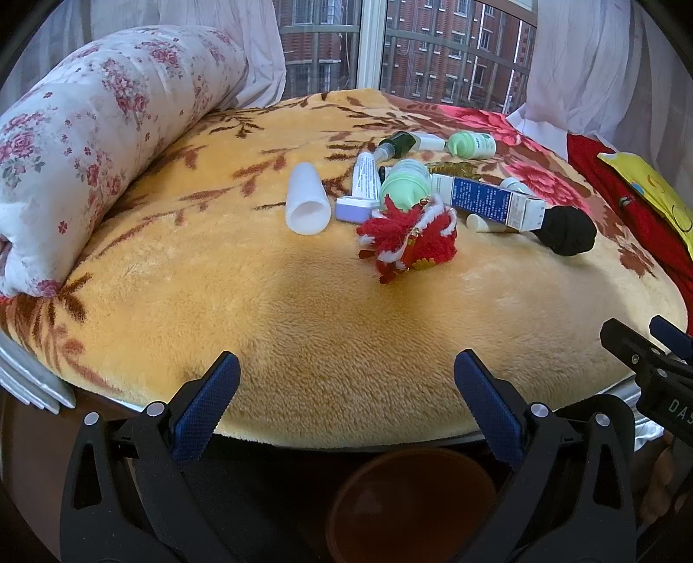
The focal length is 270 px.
Q: Depth ordering question: the dark green small bottle at pixel (x=396, y=145) in front of the pale green plastic bottle at pixel (x=404, y=184) relative to the camera? (yes/no)
A: no
Q: From where this photo was taken, how far away is the lilac cap at pixel (x=355, y=211)? [mm]
A: 201
Q: What's the distance from my viewpoint to the white label at pixel (x=471, y=145)? [mm]
A: 347
Q: Is the spot at pixel (x=194, y=215) more in the foreground than the white plastic tube cap at pixel (x=306, y=198)? (yes/no)
A: no
Q: Along the viewing direction, how far away is the spot at pixel (x=307, y=267)? [mm]
A: 168
Q: Can you tell if the spot at pixel (x=367, y=373) is more than 200 millimetres away from the camera? (yes/no)
A: no
Q: The spot at pixel (x=456, y=400) — depth? [mm]
A: 124
